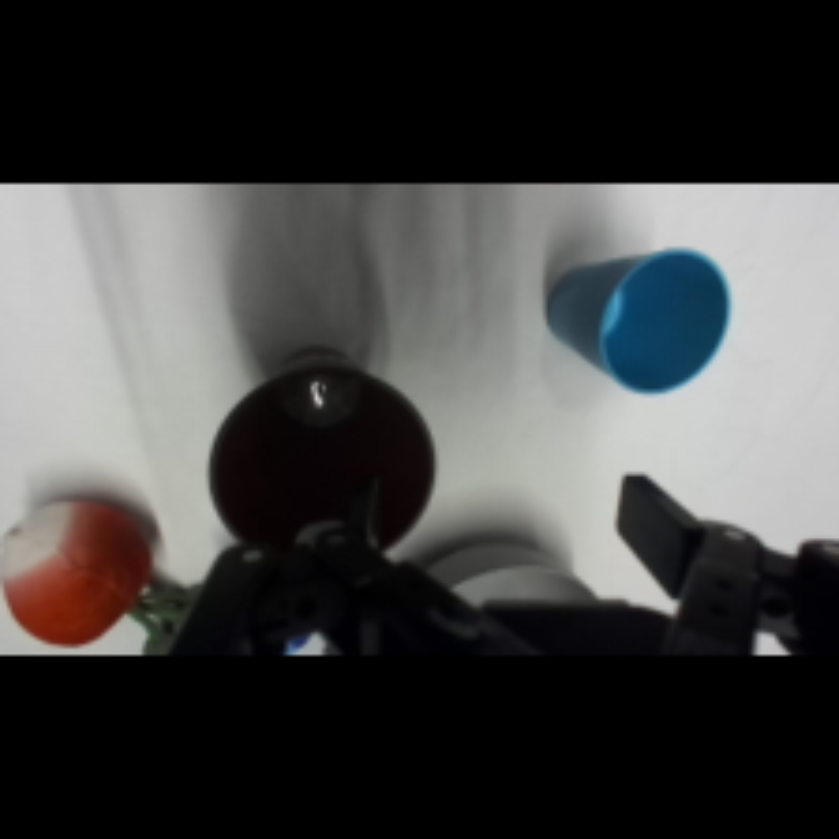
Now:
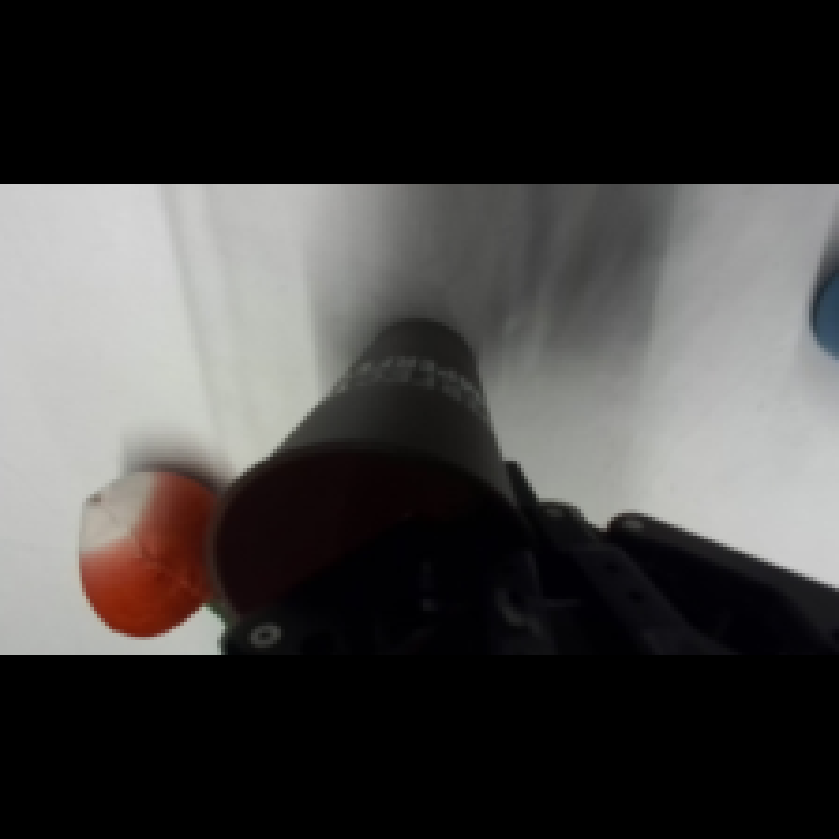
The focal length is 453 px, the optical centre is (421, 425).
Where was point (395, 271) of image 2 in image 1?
[265, 314]
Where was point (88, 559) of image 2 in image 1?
[14, 584]
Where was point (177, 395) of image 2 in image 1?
[84, 432]
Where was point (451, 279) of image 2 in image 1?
[309, 316]
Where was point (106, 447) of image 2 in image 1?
[12, 490]
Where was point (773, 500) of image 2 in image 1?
[558, 448]
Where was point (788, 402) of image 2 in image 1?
[551, 379]
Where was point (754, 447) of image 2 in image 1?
[538, 413]
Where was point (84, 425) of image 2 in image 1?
out of view
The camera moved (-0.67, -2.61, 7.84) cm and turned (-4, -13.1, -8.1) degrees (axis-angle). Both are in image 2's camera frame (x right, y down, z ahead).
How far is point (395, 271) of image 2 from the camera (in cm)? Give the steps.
Match in image 1: (265, 314)
Lens distortion: small
Without the rotation = (265, 314) rotated by (4, 13.1, 8.1) degrees = (390, 273)
Parallax in x = 390 - 395 = -5 px, too small to triangulate
Depth by eye ≈ 21.5 cm
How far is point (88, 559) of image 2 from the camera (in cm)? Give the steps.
Match in image 1: (14, 584)
Lens distortion: small
Without the rotation = (14, 584) rotated by (4, 13.1, 8.1) degrees = (164, 486)
Parallax in x = 164 - 88 = 76 px
Pixels from centre = 164 - 421 = -257 px
Depth = (focal length * move right - pixels from centre * move ahead) / parallax = (453 * (-0.67) - (-257) * 7.84) / 76 = (-303.51 - (-2014.88)) / 76 = 1711.37 / 76 = 22.5 cm
